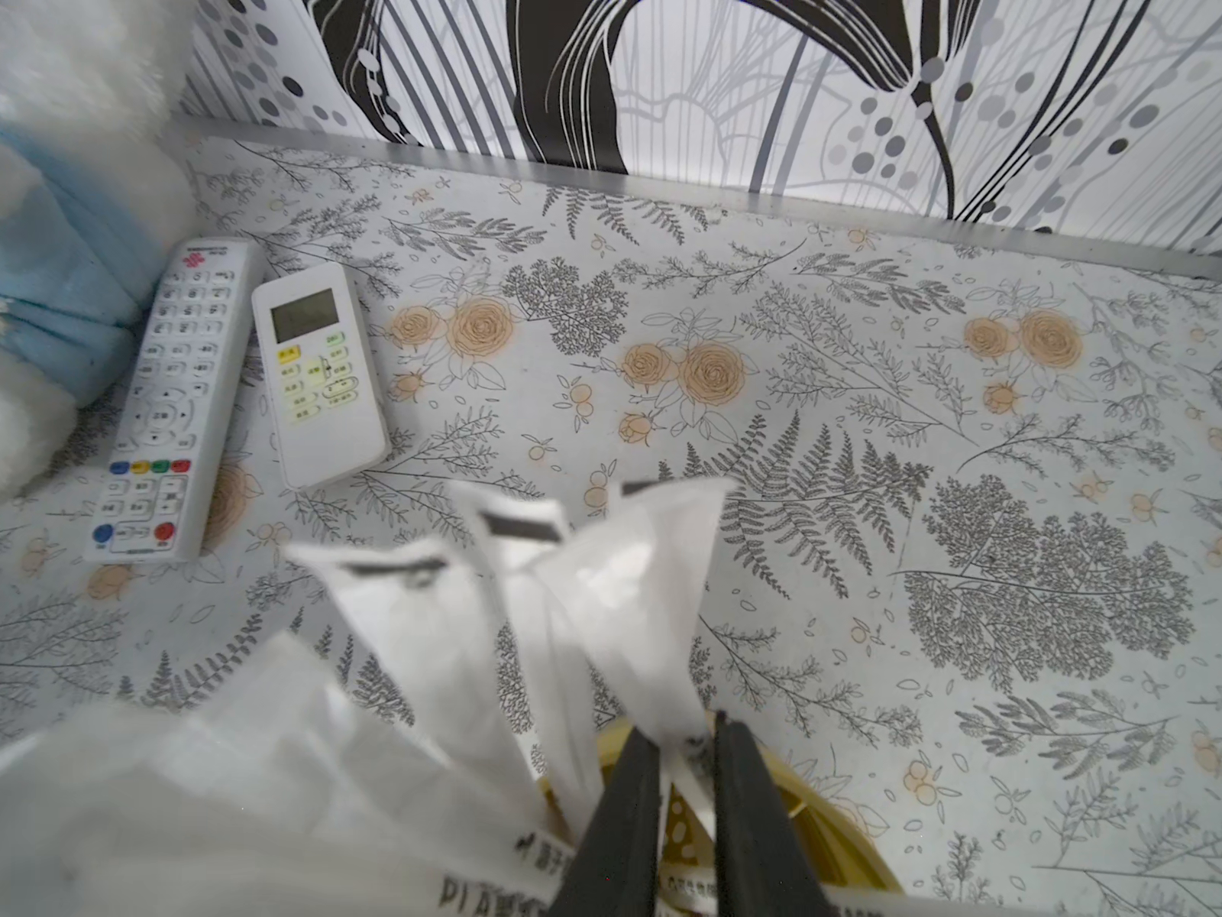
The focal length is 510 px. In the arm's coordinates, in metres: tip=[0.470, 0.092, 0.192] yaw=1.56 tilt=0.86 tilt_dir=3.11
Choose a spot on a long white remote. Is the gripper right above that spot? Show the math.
Long white remote: pixel (153, 510)
Where the gripper would land: (691, 752)
Offset right in the image: about -0.274 m
Offset up in the image: about 0.086 m
Image right, in the arm's axes = (cos(yaw), sin(yaw)) = (cos(1.56), sin(1.56)) = (0.011, 1.000)
Image up, in the arm's axes = (-sin(yaw), cos(yaw)) = (-1.000, 0.011)
Move = offset right * image right + offset up * image up = -0.274 * (0.011, 1.000) + 0.086 * (-1.000, 0.011) = (-0.089, -0.273) m
New position = tip + move = (0.470, 0.092) + (-0.089, -0.273) = (0.381, -0.181) m
Length of the move = sqrt((-0.089)^2 + (-0.273)^2) = 0.287 m
Lined up (within 0.02 m)? 0.287 >= 0.02, so no
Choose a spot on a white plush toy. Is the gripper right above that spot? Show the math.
White plush toy: pixel (76, 199)
Where the gripper would land: (691, 752)
Offset right in the image: about -0.298 m
Offset up in the image: about 0.211 m
Image right, in the arm's axes = (cos(yaw), sin(yaw)) = (cos(1.56), sin(1.56)) = (0.011, 1.000)
Image up, in the arm's axes = (-sin(yaw), cos(yaw)) = (-1.000, 0.011)
Move = offset right * image right + offset up * image up = -0.298 * (0.011, 1.000) + 0.211 * (-1.000, 0.011) = (-0.214, -0.296) m
New position = tip + move = (0.470, 0.092) + (-0.214, -0.296) = (0.256, -0.204) m
Length of the move = sqrt((-0.214)^2 + (-0.296)^2) = 0.365 m
Lined up (within 0.02 m)? 0.365 >= 0.02, so no
